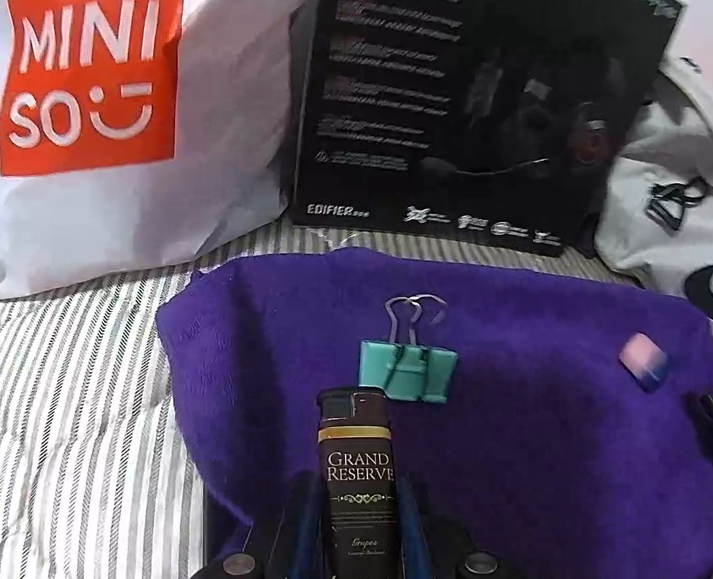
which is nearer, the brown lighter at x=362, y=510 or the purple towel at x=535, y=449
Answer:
In this photo, of the brown lighter at x=362, y=510 and the purple towel at x=535, y=449, the one closer to the camera is the brown lighter.
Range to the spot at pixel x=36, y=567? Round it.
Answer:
The distance from the camera to the spot at pixel x=36, y=567 is 4 inches.
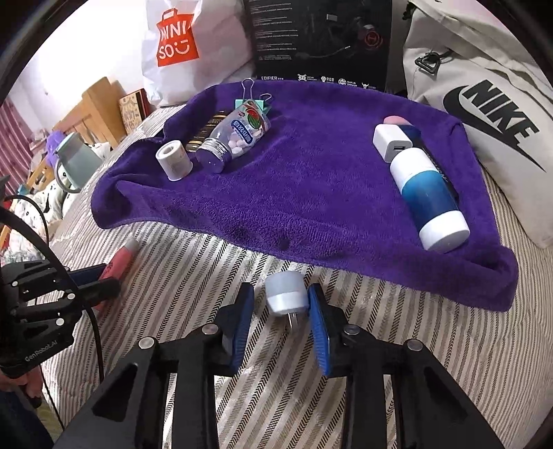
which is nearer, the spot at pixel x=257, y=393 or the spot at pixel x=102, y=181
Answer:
In this photo, of the spot at pixel x=257, y=393 and the spot at pixel x=102, y=181, the one closer to the camera is the spot at pixel x=257, y=393.
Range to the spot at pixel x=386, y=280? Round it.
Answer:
The distance from the camera to the spot at pixel x=386, y=280 is 5 inches.
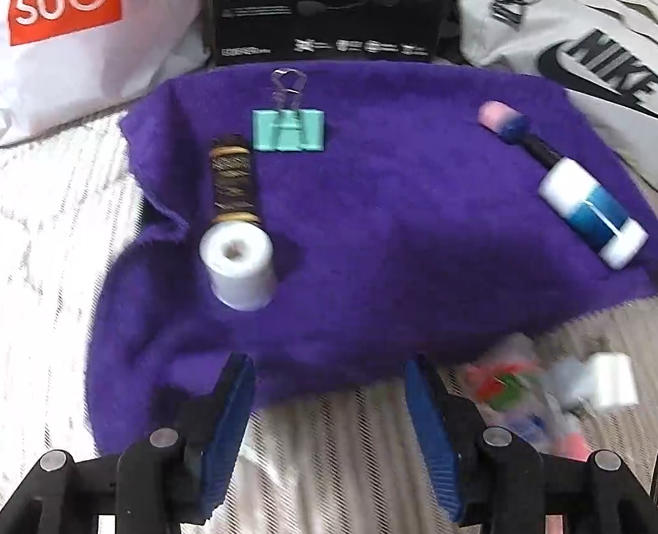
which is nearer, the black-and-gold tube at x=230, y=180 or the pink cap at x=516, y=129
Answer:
In this photo, of the black-and-gold tube at x=230, y=180 and the pink cap at x=516, y=129, the one closer to the camera is the black-and-gold tube.
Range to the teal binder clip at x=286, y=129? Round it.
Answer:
The distance from the camera to the teal binder clip at x=286, y=129 is 9 inches.
